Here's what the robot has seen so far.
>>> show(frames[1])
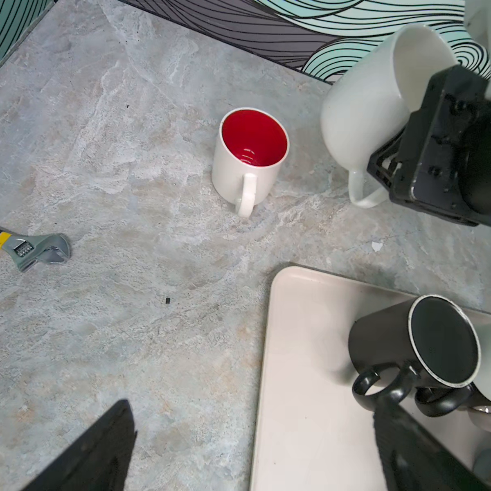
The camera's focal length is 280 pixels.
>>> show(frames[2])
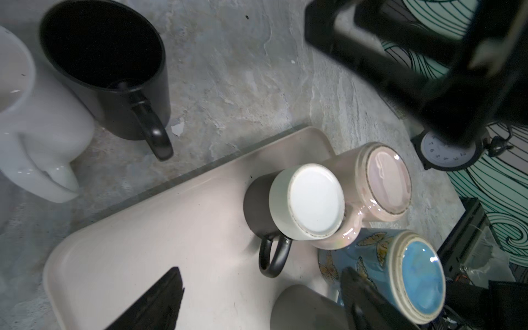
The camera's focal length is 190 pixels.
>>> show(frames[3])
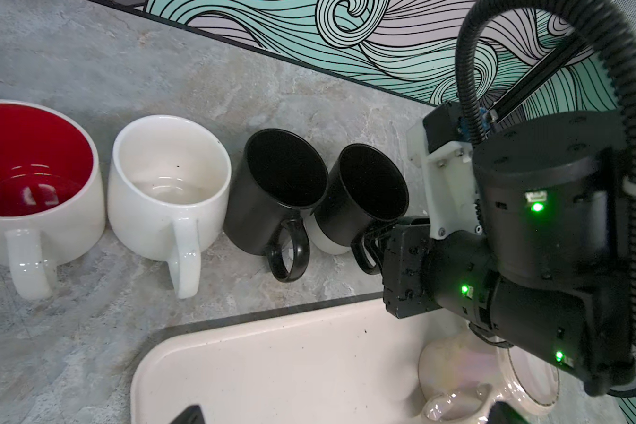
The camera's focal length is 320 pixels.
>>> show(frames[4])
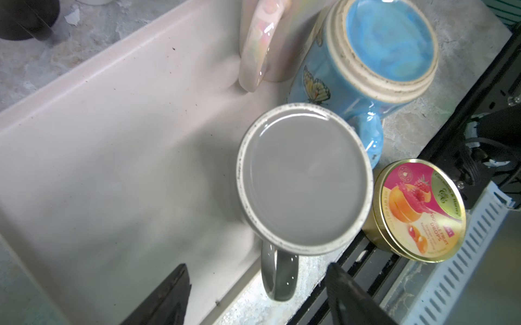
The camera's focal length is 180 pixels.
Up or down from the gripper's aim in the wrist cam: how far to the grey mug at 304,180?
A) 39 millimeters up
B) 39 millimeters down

A

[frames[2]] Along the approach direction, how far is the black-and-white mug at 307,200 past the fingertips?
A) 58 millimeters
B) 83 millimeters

B

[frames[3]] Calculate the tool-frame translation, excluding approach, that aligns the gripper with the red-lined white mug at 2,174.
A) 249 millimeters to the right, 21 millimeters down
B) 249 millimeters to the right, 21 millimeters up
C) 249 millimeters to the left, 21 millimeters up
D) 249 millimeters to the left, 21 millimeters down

C

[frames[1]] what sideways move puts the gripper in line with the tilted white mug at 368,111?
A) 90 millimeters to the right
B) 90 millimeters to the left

A

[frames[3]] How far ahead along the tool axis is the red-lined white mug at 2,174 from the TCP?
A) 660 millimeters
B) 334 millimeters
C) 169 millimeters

C

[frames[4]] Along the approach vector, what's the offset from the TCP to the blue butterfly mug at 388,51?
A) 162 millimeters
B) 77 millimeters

B

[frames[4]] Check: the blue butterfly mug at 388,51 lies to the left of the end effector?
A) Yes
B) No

B

